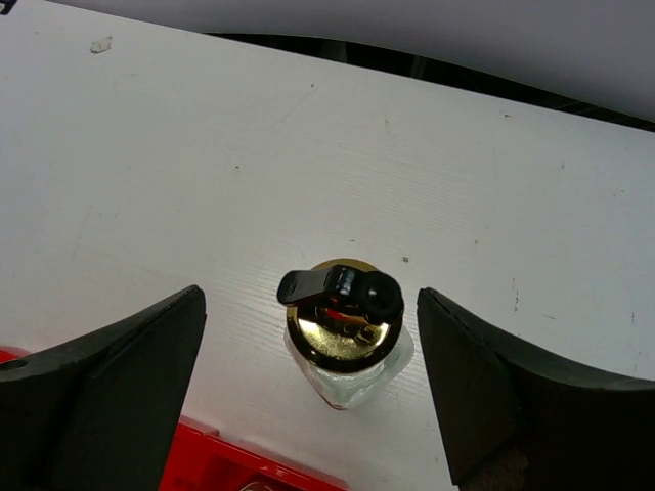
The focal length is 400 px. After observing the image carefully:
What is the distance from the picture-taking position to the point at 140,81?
1.598 ft

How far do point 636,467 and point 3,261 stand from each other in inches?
21.10

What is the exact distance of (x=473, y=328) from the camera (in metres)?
0.101

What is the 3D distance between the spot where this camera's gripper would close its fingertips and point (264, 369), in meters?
0.249

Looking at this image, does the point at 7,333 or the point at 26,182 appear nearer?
the point at 7,333

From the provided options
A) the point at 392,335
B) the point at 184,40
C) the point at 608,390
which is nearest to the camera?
the point at 608,390

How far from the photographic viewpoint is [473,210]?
412mm

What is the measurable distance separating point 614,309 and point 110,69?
62.4 centimetres

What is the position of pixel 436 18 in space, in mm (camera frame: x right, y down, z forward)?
(118, -252, 430)

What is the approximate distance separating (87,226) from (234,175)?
168 millimetres

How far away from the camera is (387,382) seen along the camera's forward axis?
1.198ft

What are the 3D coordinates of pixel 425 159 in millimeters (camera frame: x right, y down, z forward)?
(105, -100, 433)

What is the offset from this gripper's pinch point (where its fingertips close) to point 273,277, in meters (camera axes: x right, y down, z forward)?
(-0.048, 0.009, 0.252)

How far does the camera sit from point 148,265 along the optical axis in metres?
0.412

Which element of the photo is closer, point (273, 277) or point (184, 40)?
point (273, 277)

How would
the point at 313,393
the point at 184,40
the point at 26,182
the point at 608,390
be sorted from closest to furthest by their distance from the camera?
1. the point at 608,390
2. the point at 313,393
3. the point at 26,182
4. the point at 184,40

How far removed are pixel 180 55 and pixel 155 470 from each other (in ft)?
1.678

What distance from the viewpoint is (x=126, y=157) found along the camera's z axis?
454 mm

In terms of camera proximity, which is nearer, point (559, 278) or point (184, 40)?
point (559, 278)

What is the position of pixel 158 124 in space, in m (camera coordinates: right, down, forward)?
(-0.198, -0.149, 0.466)

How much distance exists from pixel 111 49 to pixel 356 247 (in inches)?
16.10

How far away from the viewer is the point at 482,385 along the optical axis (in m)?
0.090

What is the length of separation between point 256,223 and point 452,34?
0.302 metres

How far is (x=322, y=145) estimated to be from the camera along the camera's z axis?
444 millimetres

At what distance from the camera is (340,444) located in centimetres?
35.1

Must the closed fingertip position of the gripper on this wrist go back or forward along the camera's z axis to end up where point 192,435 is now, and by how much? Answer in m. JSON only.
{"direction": "forward", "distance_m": 0.136}

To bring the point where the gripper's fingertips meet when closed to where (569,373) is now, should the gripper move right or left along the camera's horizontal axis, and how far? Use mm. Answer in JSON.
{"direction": "right", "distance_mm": 50}
